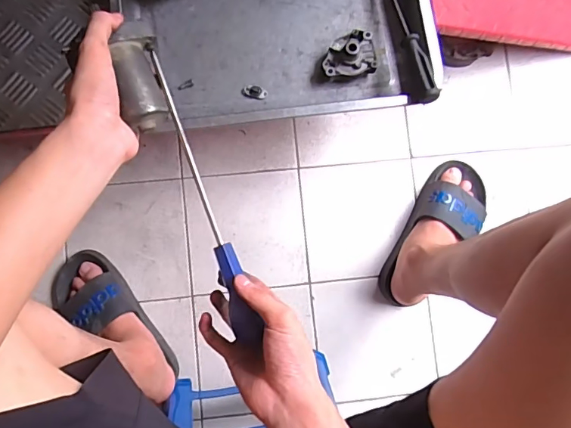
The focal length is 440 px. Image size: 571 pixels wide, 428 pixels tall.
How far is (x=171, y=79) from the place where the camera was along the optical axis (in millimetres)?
561

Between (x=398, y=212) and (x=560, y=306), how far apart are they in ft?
1.60

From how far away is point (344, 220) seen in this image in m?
0.78

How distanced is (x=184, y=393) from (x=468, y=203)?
55.6 cm

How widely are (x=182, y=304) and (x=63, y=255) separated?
214 millimetres

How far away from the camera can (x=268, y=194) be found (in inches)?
29.77

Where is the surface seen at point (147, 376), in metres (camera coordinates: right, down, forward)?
(-0.195, 0.229, 0.611)

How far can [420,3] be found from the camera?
56.4 cm

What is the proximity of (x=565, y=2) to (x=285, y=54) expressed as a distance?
0.53m

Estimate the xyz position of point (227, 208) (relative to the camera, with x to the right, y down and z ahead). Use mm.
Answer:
(-101, -10, 746)

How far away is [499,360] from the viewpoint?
32.6 centimetres

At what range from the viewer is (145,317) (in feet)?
2.31

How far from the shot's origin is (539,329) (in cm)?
30.6

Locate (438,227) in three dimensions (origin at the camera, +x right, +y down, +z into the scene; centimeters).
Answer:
(23.9, 2.1, 71.2)

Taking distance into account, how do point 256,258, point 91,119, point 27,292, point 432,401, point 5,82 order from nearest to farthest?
point 27,292
point 91,119
point 432,401
point 5,82
point 256,258

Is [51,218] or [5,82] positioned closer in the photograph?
[51,218]

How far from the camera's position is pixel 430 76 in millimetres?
530

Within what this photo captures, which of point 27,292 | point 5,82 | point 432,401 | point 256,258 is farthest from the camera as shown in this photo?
point 256,258

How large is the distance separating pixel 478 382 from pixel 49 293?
63.8cm

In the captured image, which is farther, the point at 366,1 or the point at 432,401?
the point at 366,1

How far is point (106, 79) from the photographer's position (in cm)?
34.7

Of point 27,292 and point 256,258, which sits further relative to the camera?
point 256,258

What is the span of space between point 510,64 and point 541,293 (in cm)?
63.7
